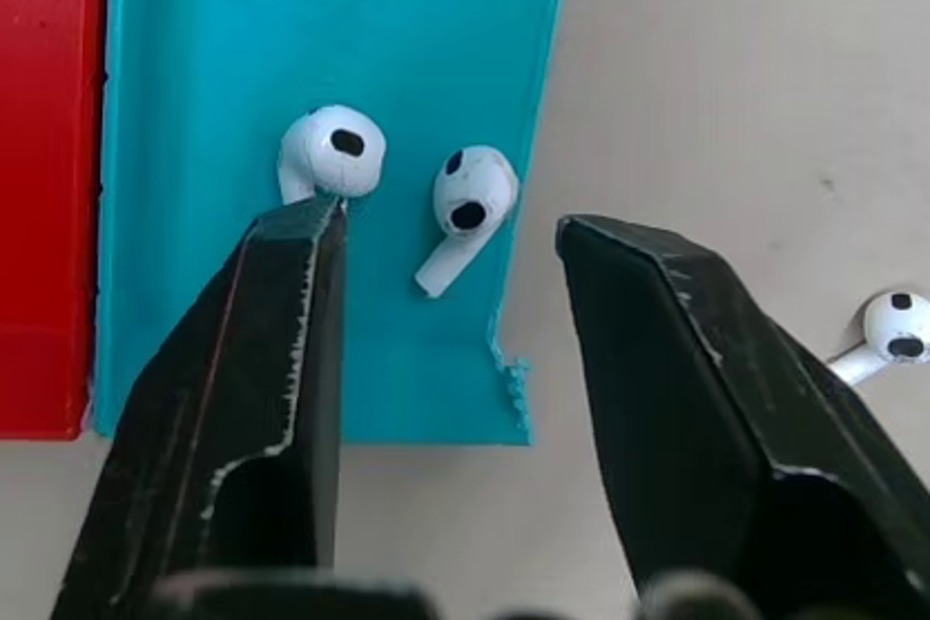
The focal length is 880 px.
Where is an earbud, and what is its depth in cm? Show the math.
Position in the image: (478, 188)
Endpoints: (433, 200), (487, 240)
Span in pixels = √((487 − 433)² + (240 − 200)²) = 67 px
Real span ≈ 1.1 cm
Depth = focal length × real span ÷ span in pixels = 880 × 1.1 ÷ 67 = 14.4 cm
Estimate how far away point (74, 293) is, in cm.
14.2
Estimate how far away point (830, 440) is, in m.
0.063
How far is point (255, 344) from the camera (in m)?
0.067
